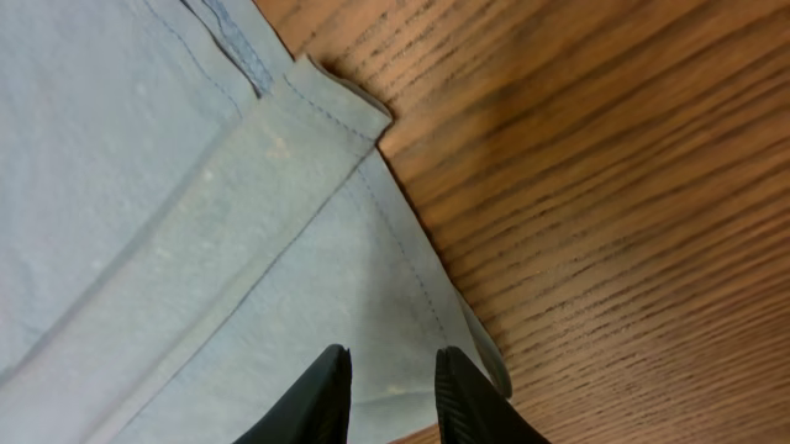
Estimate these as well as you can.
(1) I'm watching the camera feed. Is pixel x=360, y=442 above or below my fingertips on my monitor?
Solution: Below.
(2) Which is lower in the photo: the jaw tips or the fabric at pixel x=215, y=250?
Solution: The jaw tips.
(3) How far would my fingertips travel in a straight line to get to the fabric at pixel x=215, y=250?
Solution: 89 mm.
